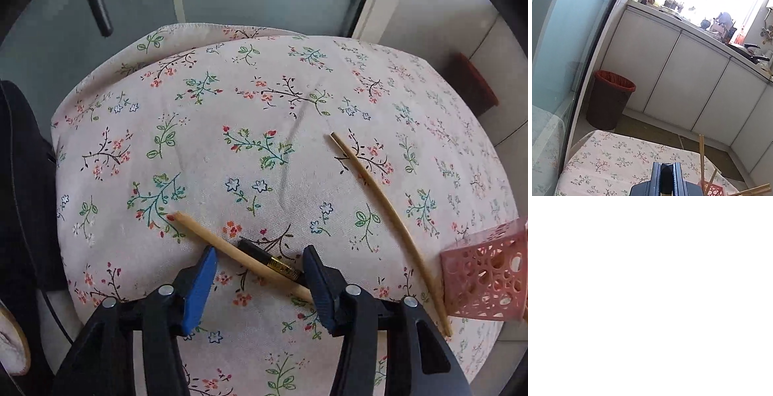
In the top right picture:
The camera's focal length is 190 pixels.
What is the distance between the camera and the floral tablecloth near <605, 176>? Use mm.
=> about 464 mm
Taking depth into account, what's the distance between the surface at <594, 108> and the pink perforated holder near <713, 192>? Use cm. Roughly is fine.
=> about 85 cm
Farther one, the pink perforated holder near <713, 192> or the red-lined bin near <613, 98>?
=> the red-lined bin
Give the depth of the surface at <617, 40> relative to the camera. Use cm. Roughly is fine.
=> about 125 cm
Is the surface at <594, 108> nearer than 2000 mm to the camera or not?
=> yes
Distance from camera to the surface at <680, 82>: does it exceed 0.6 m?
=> yes
